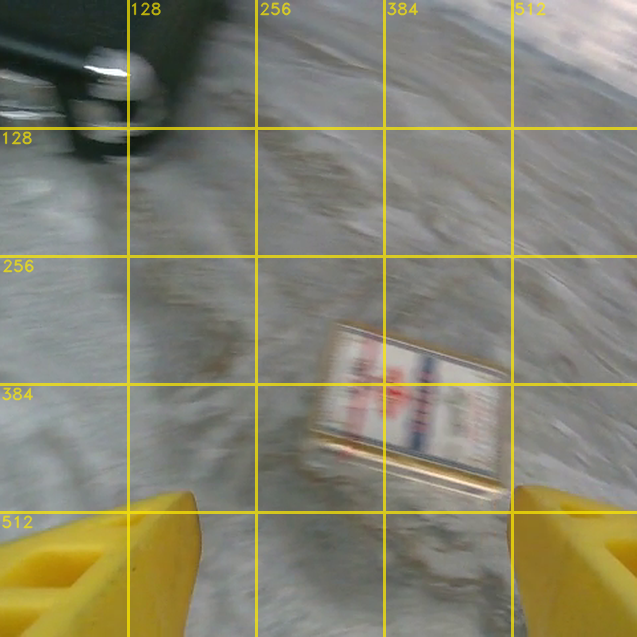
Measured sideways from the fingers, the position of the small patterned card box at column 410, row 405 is 26 mm to the right.
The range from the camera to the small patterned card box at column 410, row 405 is 226 mm.
